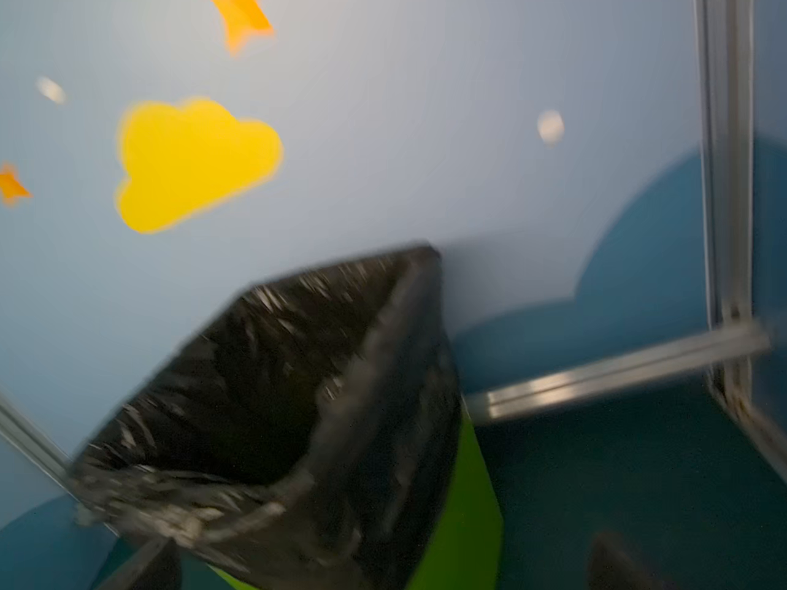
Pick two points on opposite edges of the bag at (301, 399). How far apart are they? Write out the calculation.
True span: about 32.2 cm
Endpoints: (182, 350), (453, 462)
Apparent span = sqrt((453 - 182)^2 + (462 - 350)^2) = 293 px
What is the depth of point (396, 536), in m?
0.31
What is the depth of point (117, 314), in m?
0.66
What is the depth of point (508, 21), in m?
0.42
